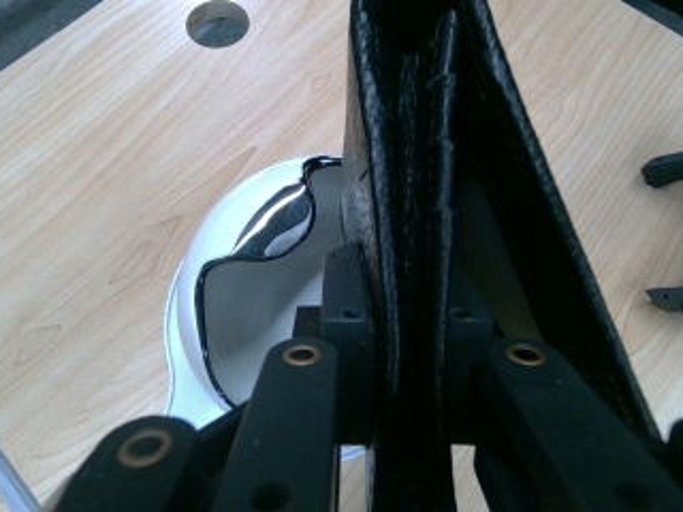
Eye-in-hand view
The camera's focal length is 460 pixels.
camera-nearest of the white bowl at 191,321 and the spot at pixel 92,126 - The white bowl at 191,321
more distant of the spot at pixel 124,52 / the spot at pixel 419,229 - The spot at pixel 124,52
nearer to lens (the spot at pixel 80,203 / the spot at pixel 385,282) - The spot at pixel 385,282
